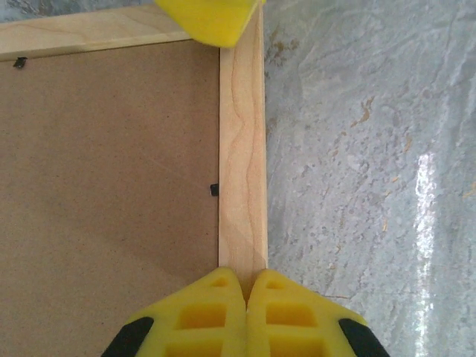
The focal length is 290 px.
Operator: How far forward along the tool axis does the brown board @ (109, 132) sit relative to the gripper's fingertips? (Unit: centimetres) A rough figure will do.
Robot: 5 cm
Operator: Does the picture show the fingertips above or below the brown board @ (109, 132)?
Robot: below
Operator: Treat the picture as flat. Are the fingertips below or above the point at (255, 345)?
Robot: above
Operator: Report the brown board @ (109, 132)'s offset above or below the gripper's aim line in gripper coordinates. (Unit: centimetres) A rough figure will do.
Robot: 4 cm up
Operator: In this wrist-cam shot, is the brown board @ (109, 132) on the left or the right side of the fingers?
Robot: left
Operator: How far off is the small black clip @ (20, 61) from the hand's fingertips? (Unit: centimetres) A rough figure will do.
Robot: 14 cm
